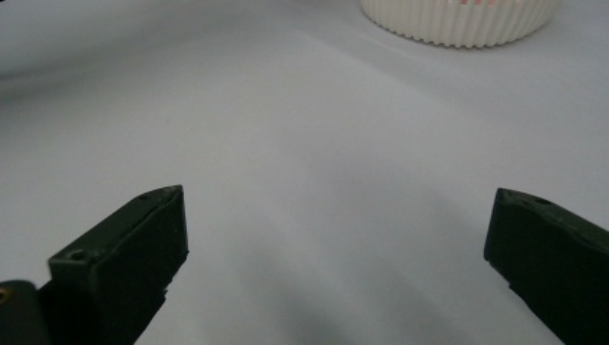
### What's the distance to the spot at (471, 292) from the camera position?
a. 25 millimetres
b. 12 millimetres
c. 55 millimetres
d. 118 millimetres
d

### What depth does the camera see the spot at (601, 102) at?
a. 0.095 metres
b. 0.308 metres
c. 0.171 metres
c

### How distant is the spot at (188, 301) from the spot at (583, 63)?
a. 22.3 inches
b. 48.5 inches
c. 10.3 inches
c

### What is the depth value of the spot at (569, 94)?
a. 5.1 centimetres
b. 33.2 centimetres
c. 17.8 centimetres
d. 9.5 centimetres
c

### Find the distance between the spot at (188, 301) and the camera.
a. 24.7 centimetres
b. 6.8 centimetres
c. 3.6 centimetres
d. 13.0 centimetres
d

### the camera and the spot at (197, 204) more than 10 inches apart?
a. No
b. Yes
a

